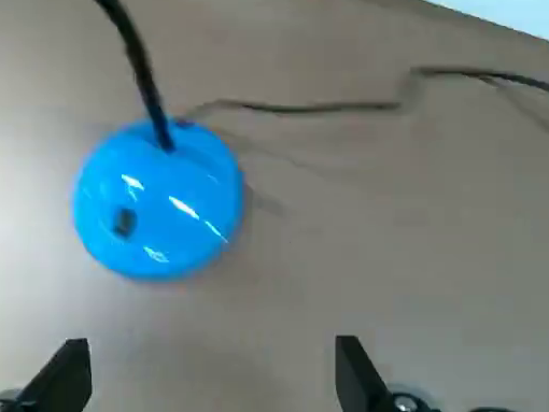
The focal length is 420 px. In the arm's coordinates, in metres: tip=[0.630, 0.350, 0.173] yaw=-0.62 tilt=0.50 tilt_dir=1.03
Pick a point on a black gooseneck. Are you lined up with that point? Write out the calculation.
Black gooseneck: at (113, 10)
Where the gripper would land: (239, 349)
Gap right in the image ≈ -0.059 m
Gap up in the image ≈ 0.167 m
Image right, in the arm's axes = (cos(yaw), sin(yaw)) = (cos(-0.62), sin(-0.62)) = (0.814, -0.581)
Image up, in the arm's axes = (-sin(yaw), cos(yaw)) = (0.581, 0.814)
Move = gap right · image right + gap up · image up = -0.059 · (0.814, -0.581) + 0.167 · (0.581, 0.814) = (0.049, 0.170) m
Target = tip + move = (0.630, 0.350) + (0.049, 0.170) = (0.679, 0.520) m
Length of the move = √(0.049² + 0.170²) = 0.177 m
Lined up (within 0.02 m)? 0.177 ≥ 0.02, so no
